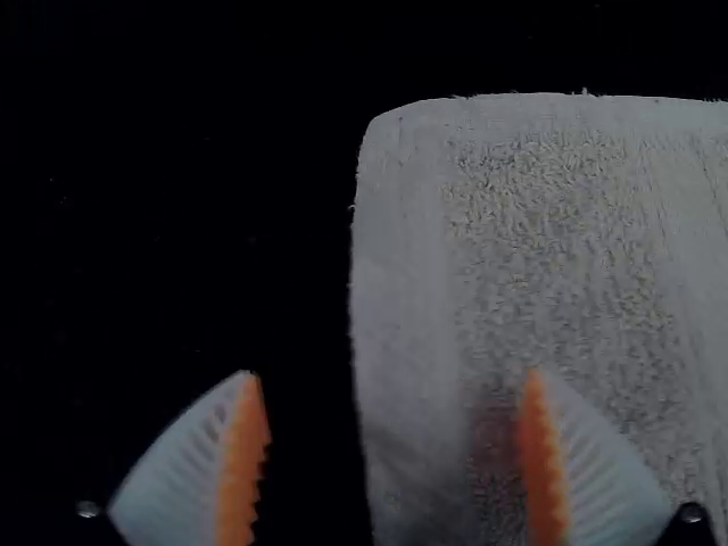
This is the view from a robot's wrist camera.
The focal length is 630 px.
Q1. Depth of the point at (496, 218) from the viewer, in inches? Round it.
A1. 5 in

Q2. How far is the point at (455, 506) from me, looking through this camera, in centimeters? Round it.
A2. 11 cm

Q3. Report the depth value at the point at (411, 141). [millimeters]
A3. 134 mm

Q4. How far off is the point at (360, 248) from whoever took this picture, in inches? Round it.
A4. 5 in

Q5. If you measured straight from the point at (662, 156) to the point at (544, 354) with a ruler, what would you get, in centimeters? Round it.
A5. 6 cm

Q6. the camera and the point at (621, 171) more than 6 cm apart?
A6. yes

